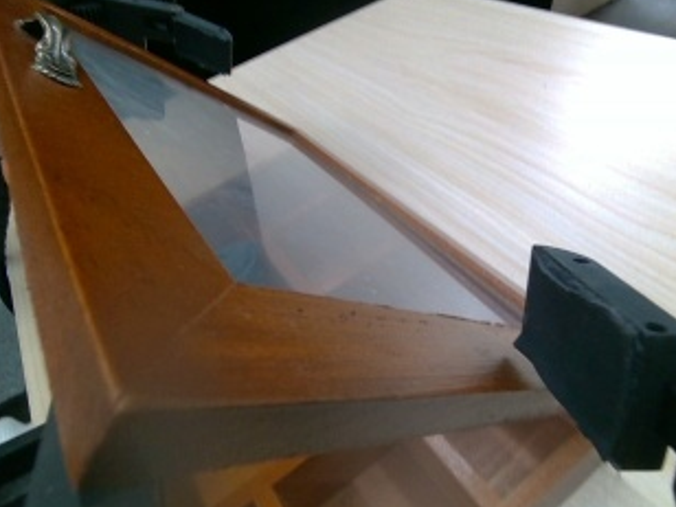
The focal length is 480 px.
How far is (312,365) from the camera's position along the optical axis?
0.072m

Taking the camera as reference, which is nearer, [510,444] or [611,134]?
[510,444]

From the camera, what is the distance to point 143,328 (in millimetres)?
61

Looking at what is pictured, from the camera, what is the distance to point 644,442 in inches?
3.06

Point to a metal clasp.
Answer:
(53, 47)

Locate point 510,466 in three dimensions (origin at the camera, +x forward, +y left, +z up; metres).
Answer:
(0.210, -0.077, -0.095)

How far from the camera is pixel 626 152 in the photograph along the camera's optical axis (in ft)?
1.121

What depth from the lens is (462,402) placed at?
0.302 feet

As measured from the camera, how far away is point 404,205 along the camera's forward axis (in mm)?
356

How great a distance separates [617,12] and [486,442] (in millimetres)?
2389

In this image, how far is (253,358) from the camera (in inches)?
2.62

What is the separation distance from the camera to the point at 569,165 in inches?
13.59

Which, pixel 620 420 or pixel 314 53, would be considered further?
pixel 314 53

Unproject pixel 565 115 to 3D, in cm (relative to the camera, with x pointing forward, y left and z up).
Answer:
(38.8, -18.8, 11.5)

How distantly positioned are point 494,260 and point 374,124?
201mm

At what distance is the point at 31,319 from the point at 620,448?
39.3cm

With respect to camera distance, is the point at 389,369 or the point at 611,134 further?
the point at 611,134

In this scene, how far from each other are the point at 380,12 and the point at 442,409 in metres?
0.644
